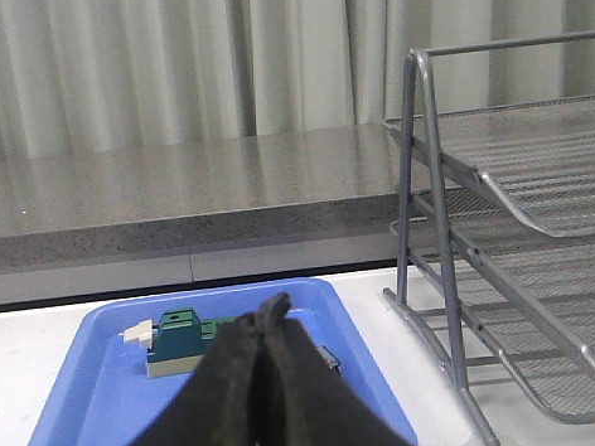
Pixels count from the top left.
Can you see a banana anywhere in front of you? No, there's no banana.
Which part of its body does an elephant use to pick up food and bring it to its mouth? An elephant uses its trunk.
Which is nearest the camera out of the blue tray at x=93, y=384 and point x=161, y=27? blue tray at x=93, y=384
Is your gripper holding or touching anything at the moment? I can't tell for sure, because the dark, blurry shape at the front hides whatever might be at its tip.
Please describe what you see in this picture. A blurry dark shape is in front of a blue tray with a green and whitish object in it, next to a grey metal wire rack, with a stone-like ledge and pale vertical panels or curtains behind.
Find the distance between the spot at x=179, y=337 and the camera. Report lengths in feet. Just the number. 1.8
